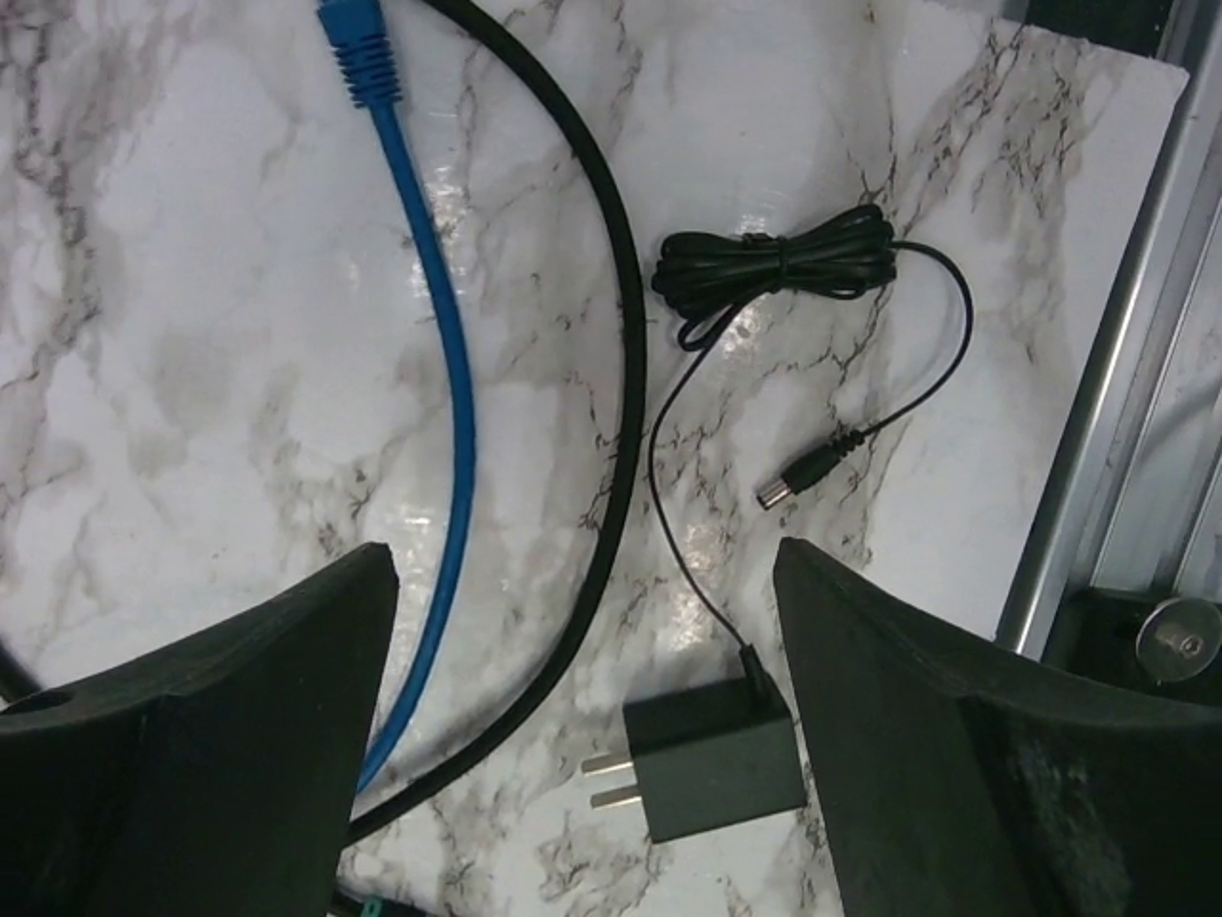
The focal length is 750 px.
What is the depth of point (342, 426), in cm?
20.7
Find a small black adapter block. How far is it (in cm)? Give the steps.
Position in the image: (715, 746)
Opposite edges: (698, 687), (733, 825)
Span in pixels = √((733 − 698)² + (825 − 687)²) = 142 px
Actual span ≈ 4.0 cm
Distance = focal length × actual span ÷ span in pixels = 750 × 4.0 ÷ 142 = 21.1 cm
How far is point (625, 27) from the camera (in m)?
0.189
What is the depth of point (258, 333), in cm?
19.9
